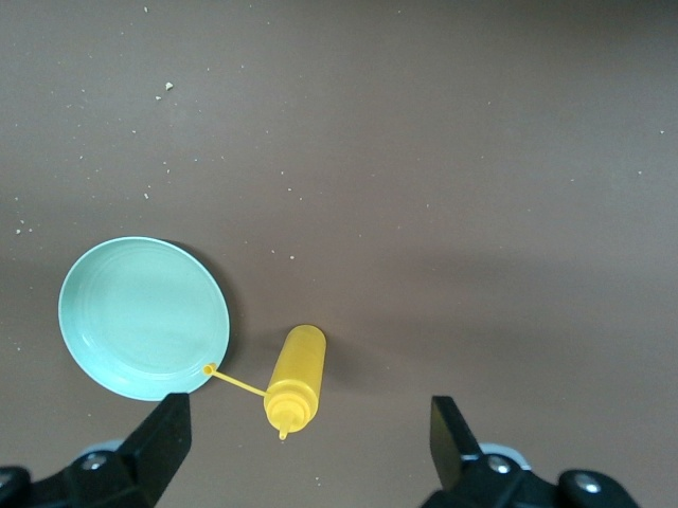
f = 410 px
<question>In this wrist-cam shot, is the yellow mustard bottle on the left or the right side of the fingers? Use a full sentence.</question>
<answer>To grasp the yellow mustard bottle, the jaws have to slide left.</answer>
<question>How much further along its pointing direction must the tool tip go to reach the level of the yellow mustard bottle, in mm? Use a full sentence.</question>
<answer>The fingertips would draw even with the yellow mustard bottle after a forward move of 179 mm.</answer>
